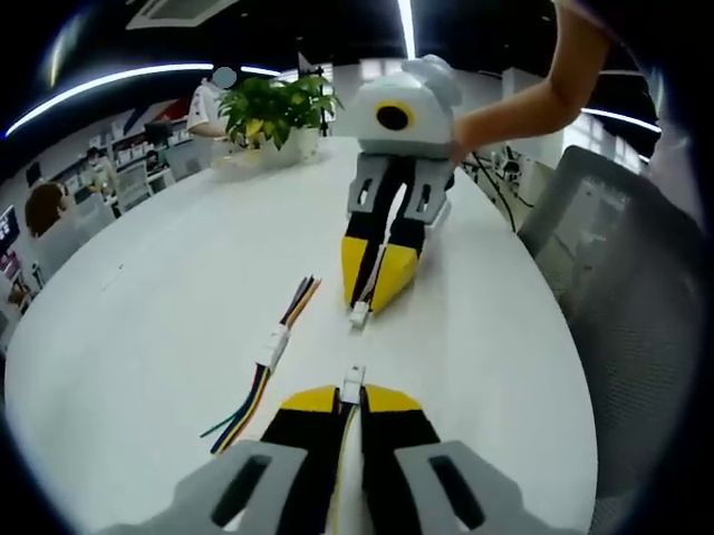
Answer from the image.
The z-distance from the camera to the small white JST connector located at 354,383 is 0.124 metres.
The z-distance from the camera to the white table located at 166,290 is 0.201 metres.
The z-distance from the camera to point 354,441 is 0.101 metres.
The z-distance from the camera to the potted plant located at 273,109 is 0.517 metres.
The z-distance from the camera to point 497,177 is 3.427 metres.
The z-distance from the camera to point 431,298 is 0.187 metres.
In camera coordinates, point 307,347 has a depth of 0.153 metres.
